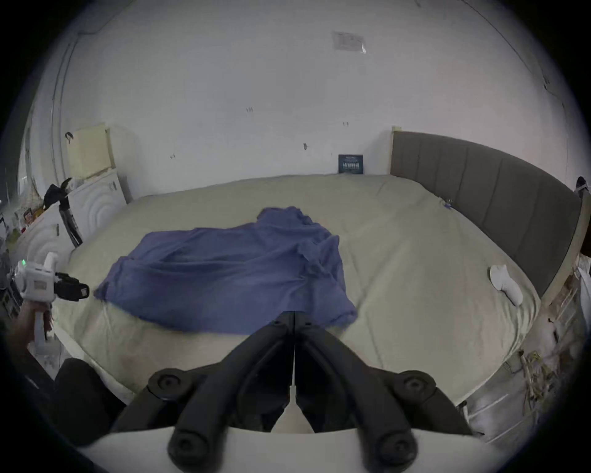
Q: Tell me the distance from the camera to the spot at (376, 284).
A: approx. 303 millimetres
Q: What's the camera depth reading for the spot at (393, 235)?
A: approx. 420 millimetres
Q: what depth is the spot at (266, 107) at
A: approx. 895 millimetres
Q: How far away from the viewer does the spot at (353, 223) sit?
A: approx. 486 millimetres
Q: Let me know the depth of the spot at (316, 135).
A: approx. 1003 millimetres
